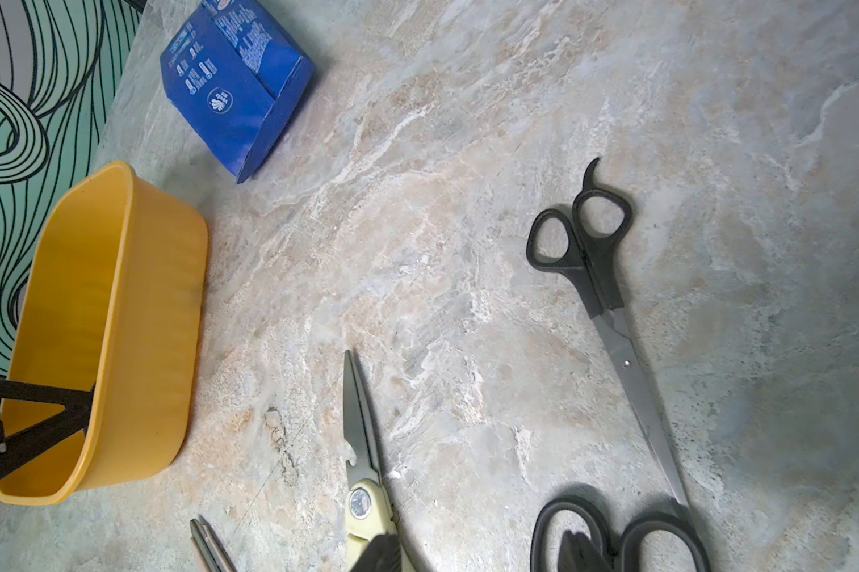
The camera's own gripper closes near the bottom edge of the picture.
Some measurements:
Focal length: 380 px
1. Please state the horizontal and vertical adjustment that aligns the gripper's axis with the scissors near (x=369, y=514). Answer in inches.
Left by 2.3 inches, down by 3.5 inches
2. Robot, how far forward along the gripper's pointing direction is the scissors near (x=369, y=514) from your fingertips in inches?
3.4 inches
